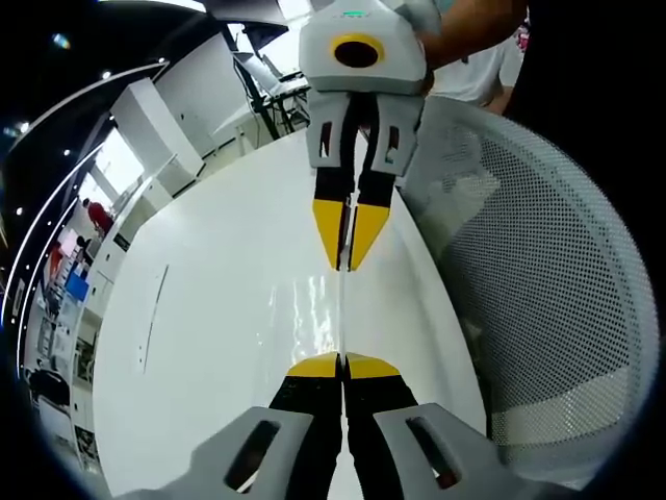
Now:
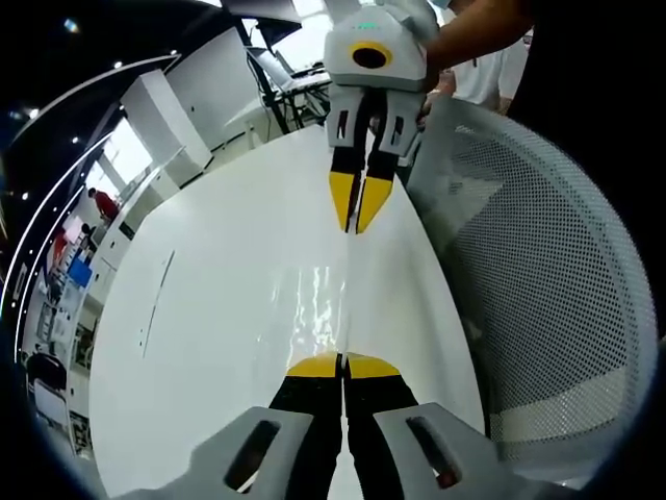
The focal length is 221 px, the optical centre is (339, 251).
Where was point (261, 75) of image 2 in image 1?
[249, 80]
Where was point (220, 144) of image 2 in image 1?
[211, 150]
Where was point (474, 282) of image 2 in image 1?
[471, 284]
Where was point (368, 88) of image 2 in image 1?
[355, 92]
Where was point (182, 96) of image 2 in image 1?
[171, 104]
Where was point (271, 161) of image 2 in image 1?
[262, 168]
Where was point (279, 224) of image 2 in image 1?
[272, 232]
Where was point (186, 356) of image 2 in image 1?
[187, 369]
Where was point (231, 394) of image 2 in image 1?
[234, 406]
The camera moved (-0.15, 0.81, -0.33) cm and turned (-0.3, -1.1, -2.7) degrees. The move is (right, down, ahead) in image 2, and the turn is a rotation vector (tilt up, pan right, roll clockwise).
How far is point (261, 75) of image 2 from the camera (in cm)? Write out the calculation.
Same point in image 1: (249, 80)
Lens distortion: too large to triangulate
Depth: about 65.4 cm
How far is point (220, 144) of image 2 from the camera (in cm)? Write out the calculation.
Same point in image 1: (211, 150)
Lens distortion: too large to triangulate
Depth: about 393.4 cm
